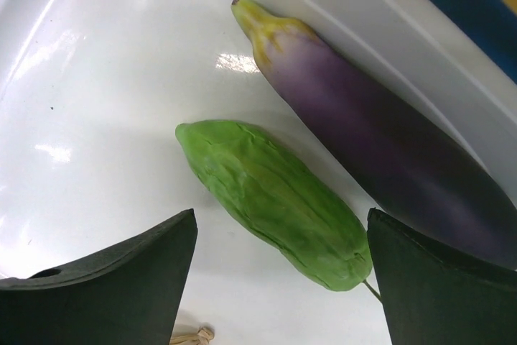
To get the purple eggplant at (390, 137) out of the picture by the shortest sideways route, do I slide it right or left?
Right.
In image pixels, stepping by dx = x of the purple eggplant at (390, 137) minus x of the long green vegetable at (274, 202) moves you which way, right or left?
Right.
